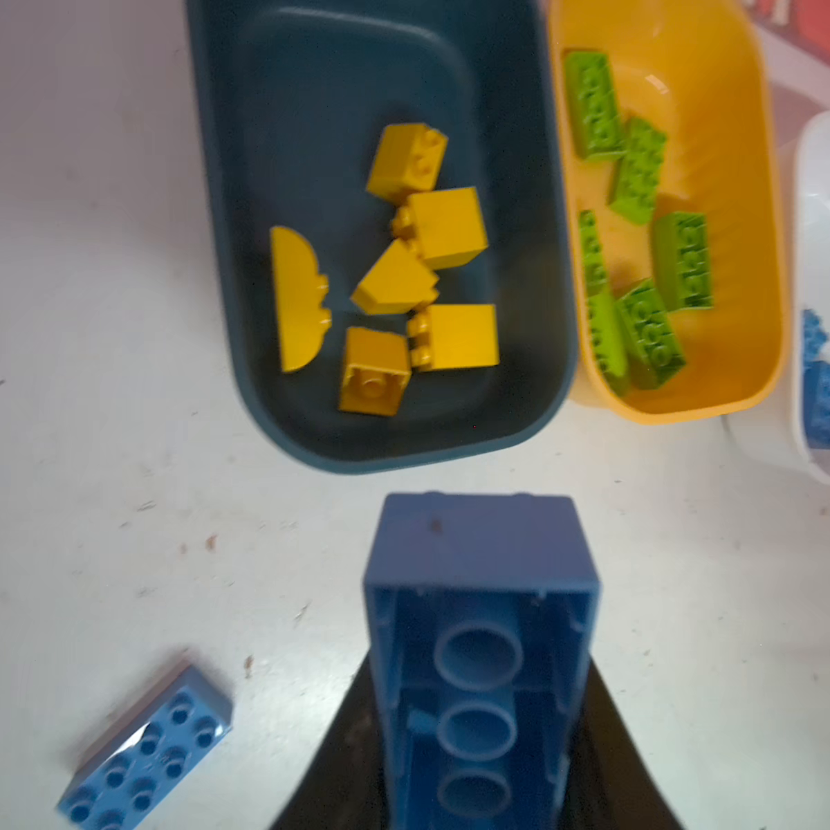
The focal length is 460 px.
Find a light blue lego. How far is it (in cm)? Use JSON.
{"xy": [492, 762], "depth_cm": 7.6}
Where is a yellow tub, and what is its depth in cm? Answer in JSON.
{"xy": [686, 64], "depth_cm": 32.4}
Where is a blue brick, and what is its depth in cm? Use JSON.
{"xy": [824, 378], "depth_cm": 38.4}
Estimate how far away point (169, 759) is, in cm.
21.0
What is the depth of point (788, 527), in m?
0.397
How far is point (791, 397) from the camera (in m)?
0.307
